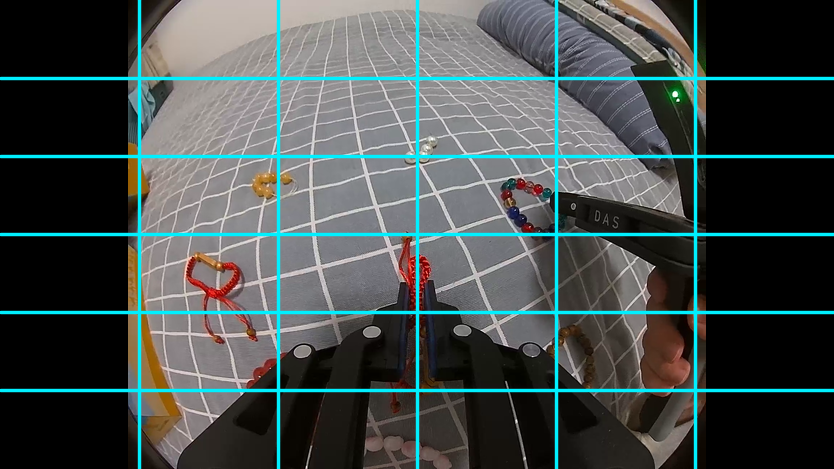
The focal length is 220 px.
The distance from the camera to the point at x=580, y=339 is 12.6 centimeters.
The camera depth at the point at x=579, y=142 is 25.4 centimeters.
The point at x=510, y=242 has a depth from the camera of 16.0 centimeters.
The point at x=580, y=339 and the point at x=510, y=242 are 10.2 centimeters apart.
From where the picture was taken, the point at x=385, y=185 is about 17.6 centimeters away.
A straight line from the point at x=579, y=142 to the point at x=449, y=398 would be 37.1 centimeters long.
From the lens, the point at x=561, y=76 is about 40.0 centimeters away.
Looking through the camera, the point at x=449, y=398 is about 10.8 centimeters away.
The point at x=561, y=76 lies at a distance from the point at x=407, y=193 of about 63.3 centimeters.
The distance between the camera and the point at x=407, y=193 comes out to 17.3 centimeters.
